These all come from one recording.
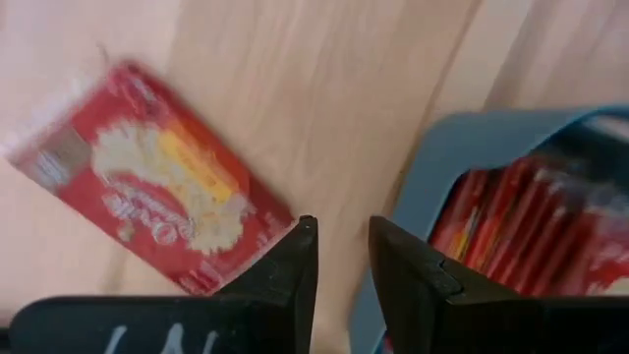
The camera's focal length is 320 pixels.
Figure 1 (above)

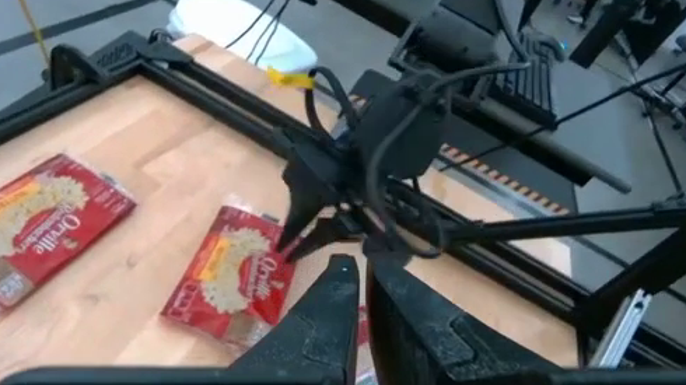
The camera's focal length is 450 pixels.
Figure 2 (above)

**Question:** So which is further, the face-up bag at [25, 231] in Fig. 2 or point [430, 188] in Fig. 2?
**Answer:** point [430, 188] in Fig. 2

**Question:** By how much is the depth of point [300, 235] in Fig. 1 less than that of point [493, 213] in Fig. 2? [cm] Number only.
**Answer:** 64.9

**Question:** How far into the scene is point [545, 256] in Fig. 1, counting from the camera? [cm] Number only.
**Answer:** 19.0

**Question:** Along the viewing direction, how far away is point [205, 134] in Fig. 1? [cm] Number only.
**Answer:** 22.3

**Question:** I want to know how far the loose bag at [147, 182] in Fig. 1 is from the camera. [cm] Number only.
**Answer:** 22.5

